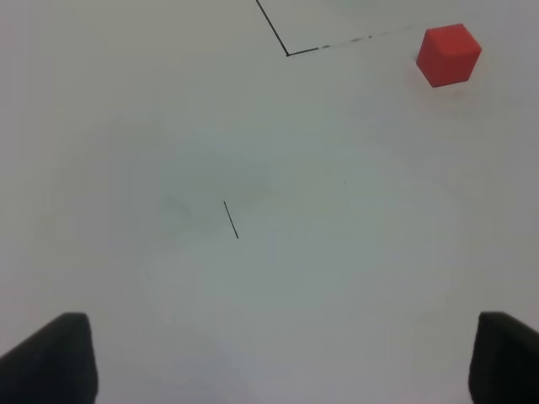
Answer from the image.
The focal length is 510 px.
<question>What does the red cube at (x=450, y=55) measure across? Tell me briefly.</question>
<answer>The red cube at (x=450, y=55): about 0.061 m.</answer>
